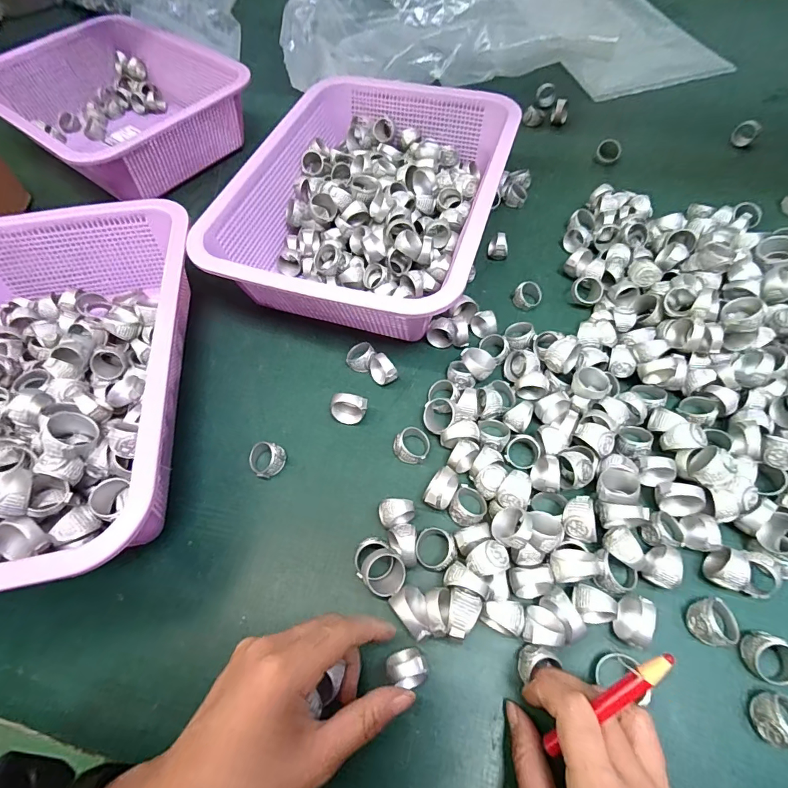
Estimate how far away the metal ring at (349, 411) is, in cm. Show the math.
Edges: (330, 408), (367, 408)
Actual size: about 2.9 cm
Apparent size = 367 - 330 = 37 px
Focal length: about 420 px
Depth = focal length * actual size / apparent size = 420 * 2.9 / 37 = 32.9 cm
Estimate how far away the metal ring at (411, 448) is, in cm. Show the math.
Edges: (392, 446), (430, 446)
Actual size: about 2.8 cm
Apparent size = 430 - 392 = 38 px
Depth = focal length * actual size / apparent size = 420 * 2.8 / 38 = 30.9 cm
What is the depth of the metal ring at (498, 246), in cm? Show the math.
Edges: (498, 232), (498, 260)
Actual size: about 2.8 cm
Apparent size = 260 - 232 = 28 px
Depth = focal length * actual size / apparent size = 420 * 2.8 / 28 = 42.0 cm
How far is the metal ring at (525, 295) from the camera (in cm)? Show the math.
Edges: (512, 295), (542, 295)
Actual size: about 2.7 cm
Apparent size = 542 - 512 = 30 px
Depth = focal length * actual size / apparent size = 420 * 2.7 / 30 = 37.8 cm
